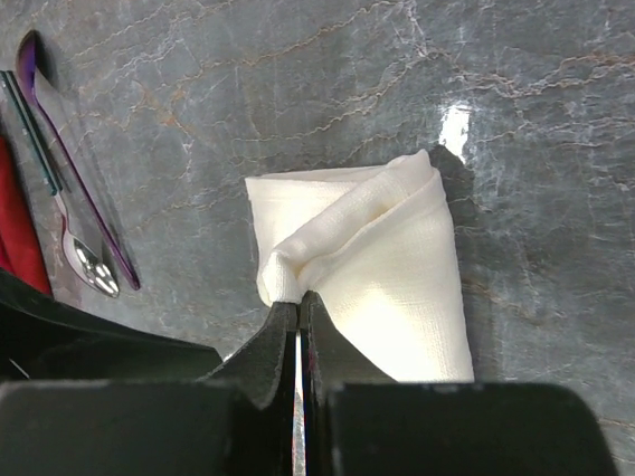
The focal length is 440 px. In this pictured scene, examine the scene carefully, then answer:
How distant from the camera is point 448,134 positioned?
157 millimetres

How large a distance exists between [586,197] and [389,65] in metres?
0.081

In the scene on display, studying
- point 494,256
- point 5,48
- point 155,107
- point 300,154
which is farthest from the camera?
point 5,48

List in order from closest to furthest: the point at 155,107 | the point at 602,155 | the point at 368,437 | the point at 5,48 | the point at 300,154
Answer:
the point at 368,437, the point at 602,155, the point at 300,154, the point at 155,107, the point at 5,48

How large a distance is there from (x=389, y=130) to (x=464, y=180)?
1.37 inches

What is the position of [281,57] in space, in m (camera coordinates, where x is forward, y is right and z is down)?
(0.191, -0.016, -0.079)

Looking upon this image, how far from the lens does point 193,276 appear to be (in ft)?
0.904

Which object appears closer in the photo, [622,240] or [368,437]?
[368,437]

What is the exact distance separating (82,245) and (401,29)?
288 millimetres

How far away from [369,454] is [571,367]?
151 millimetres

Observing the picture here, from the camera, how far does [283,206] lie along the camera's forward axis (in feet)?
0.613

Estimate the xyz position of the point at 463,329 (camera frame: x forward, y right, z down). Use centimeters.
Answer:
(16.8, 5.6, 3.5)

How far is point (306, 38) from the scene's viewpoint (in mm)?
181

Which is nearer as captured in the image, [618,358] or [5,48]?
[618,358]

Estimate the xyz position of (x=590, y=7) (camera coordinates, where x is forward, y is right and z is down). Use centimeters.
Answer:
(12.4, 7.7, -6.5)

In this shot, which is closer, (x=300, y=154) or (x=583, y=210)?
(x=583, y=210)

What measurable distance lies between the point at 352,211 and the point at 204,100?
124 mm

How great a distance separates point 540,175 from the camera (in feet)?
0.469

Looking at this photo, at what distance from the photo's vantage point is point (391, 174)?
5.90 inches

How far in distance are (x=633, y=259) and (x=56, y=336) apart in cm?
21.4

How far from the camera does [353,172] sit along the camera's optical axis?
177 millimetres

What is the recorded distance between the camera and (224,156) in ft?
0.754

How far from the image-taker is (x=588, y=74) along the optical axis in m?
0.128
